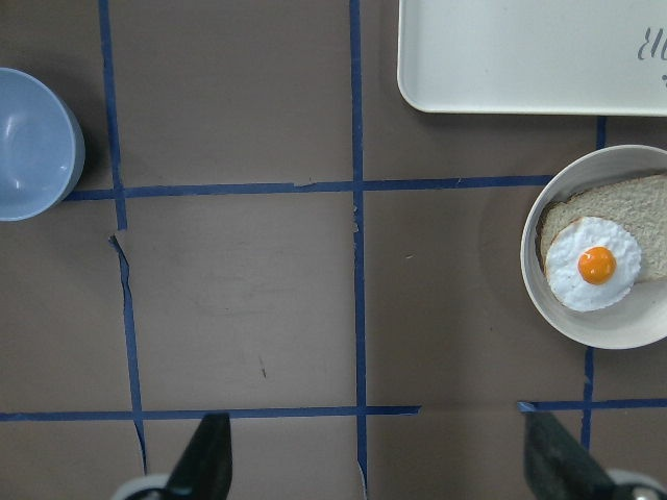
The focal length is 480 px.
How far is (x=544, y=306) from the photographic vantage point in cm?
47.3

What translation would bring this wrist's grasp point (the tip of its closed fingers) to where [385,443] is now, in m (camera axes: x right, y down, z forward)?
(0.040, 0.149, 0.361)

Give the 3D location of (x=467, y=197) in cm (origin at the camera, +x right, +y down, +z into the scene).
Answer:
(13.1, -5.5, 48.4)

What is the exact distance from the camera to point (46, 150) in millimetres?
475

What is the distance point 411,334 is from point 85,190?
0.36 meters

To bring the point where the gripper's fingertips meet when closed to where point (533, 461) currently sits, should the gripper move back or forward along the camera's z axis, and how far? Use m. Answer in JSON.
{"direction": "back", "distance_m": 0.021}

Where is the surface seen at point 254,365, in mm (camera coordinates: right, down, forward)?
(-86, 120, 511)

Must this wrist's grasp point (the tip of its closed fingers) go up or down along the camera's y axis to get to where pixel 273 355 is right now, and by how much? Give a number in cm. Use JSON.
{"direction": "down", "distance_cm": 5.2}

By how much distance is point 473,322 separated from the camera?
0.50 meters

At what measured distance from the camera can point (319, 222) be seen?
489 millimetres

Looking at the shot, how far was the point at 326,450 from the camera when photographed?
52.3cm

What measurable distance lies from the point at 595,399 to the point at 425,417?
0.18m

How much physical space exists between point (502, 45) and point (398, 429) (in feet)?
1.32

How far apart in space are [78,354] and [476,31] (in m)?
0.52

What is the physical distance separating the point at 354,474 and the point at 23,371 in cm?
37.2

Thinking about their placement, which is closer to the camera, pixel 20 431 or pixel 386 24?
pixel 386 24

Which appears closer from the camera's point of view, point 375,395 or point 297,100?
point 297,100

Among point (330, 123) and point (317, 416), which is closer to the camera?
point (330, 123)

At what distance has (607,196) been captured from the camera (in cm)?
46.4

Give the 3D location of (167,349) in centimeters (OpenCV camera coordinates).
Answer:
(-17.8, 10.3, 50.9)

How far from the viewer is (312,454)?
20.62 inches

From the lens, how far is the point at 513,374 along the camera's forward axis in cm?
50.9

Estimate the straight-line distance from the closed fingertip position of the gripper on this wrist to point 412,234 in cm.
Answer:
34.4

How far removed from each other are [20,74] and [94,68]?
0.214 feet

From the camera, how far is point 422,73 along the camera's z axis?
0.47 meters
